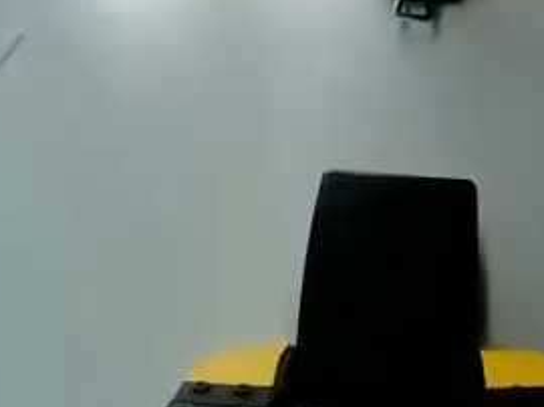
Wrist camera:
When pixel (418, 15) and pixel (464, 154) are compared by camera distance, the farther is pixel (418, 15).
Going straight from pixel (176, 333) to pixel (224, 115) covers 11.5 cm.
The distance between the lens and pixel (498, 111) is 18.7 cm.
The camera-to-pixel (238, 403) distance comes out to 8.6 cm.
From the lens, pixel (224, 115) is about 22.4 cm away.
